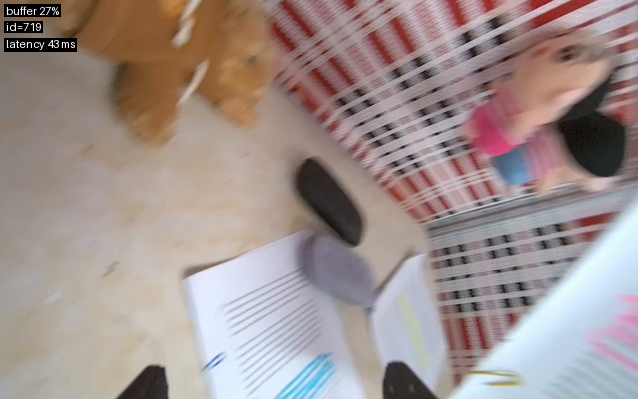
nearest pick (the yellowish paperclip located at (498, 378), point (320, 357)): yellowish paperclip located at (498, 378)
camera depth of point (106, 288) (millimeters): 211
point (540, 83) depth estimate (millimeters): 447
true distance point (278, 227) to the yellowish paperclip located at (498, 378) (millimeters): 243
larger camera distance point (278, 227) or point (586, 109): point (586, 109)
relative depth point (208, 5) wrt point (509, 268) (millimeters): -586
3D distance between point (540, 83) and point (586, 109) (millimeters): 66
